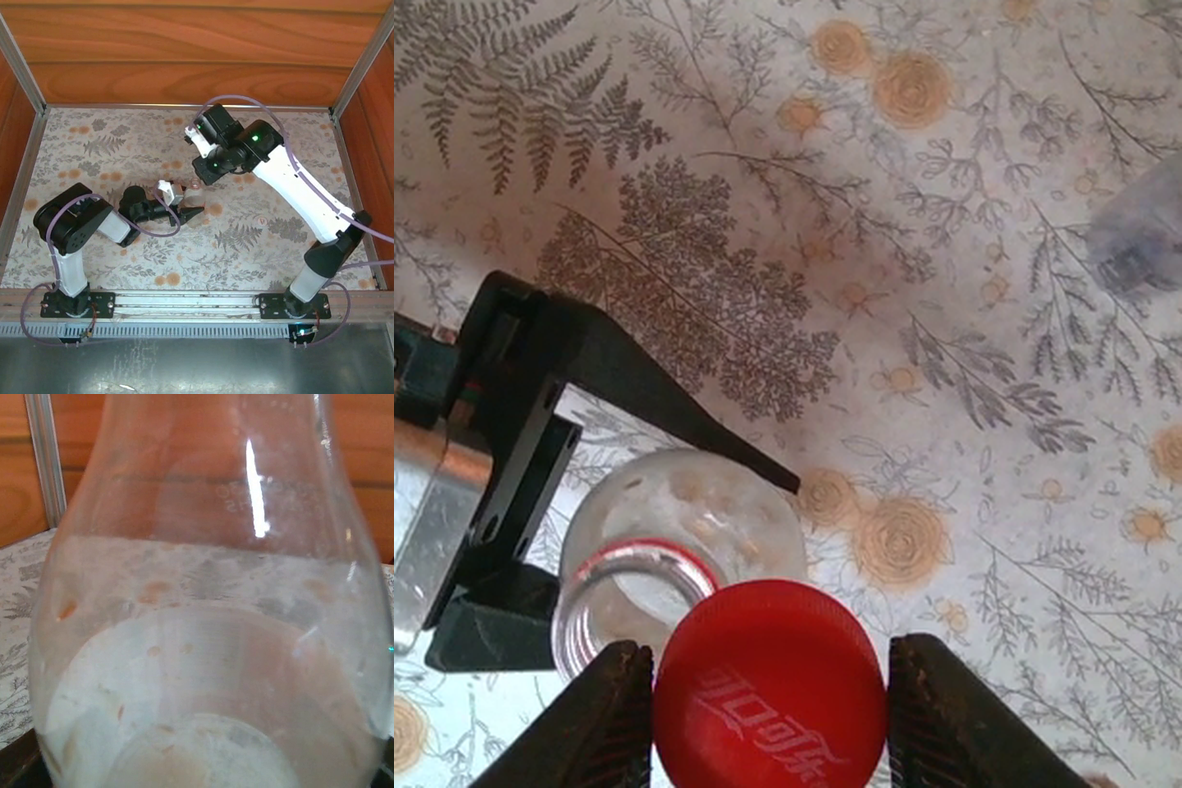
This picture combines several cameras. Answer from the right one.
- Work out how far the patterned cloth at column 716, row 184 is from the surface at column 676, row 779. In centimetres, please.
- 31.8 cm.
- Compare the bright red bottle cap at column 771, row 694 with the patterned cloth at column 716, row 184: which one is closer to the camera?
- The bright red bottle cap.
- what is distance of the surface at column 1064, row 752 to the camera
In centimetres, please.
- 35.5 cm.
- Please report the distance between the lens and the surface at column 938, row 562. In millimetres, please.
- 359 mm.
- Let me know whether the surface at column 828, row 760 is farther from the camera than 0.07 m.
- Yes.
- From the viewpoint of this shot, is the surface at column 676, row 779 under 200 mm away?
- Yes.
